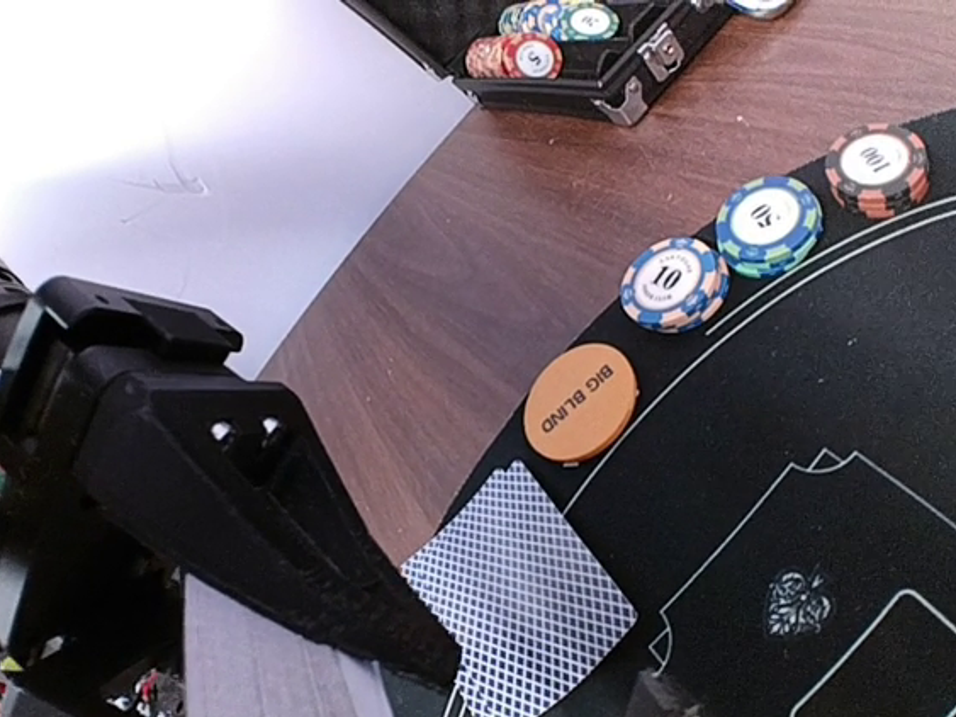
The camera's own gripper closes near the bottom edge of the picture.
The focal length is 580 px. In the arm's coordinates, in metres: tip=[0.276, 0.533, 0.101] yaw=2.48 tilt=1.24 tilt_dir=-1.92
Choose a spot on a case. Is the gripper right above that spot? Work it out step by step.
Case: pixel (615, 77)
Going straight down, the gripper lands at: (461, 711)
Gap right in the picture ~ 0.074 m
Gap up in the picture ~ 0.277 m
Picture right, in the arm's axes = (cos(yaw), sin(yaw)) = (cos(2.48), sin(2.48)) = (-0.789, 0.614)
Picture up, in the arm's axes = (-sin(yaw), cos(yaw)) = (-0.614, -0.789)
Move = gap right * picture right + gap up * picture up = 0.074 * (-0.789, 0.614) + 0.277 * (-0.614, -0.789) = (-0.228, -0.173) m
Goal = tip + move = (0.276, 0.533) + (-0.228, -0.173) = (0.048, 0.360) m
Length of the move = sqrt((-0.228)**2 + (-0.173)**2) = 0.286 m
Lined up (within 0.02 m)? 0.286 >= 0.02, so no
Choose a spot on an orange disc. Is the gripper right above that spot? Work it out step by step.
Orange disc: pixel (581, 403)
Going straight down, the gripper lands at: (461, 711)
Gap right in the picture ~ -0.002 m
Gap up in the picture ~ 0.119 m
Picture right, in the arm's axes = (cos(yaw), sin(yaw)) = (cos(2.48), sin(2.48)) = (-0.789, 0.614)
Picture up, in the arm's axes = (-sin(yaw), cos(yaw)) = (-0.614, -0.789)
Move = gap right * picture right + gap up * picture up = -0.002 * (-0.789, 0.614) + 0.119 * (-0.614, -0.789) = (-0.071, -0.095) m
Goal = tip + move = (0.276, 0.533) + (-0.071, -0.095) = (0.205, 0.438) m
Length of the move = sqrt((-0.071)**2 + (-0.095)**2) = 0.119 m
Lined up (within 0.02 m)? 0.119 >= 0.02, so no
